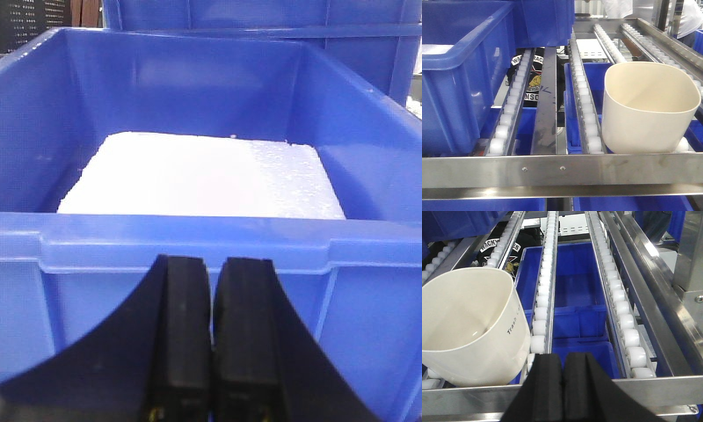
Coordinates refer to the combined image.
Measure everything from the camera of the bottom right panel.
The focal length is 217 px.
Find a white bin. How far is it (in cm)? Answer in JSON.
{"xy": [474, 325], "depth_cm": 35.3}
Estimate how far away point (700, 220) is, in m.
0.285
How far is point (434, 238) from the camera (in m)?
0.626
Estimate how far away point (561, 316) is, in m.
0.725
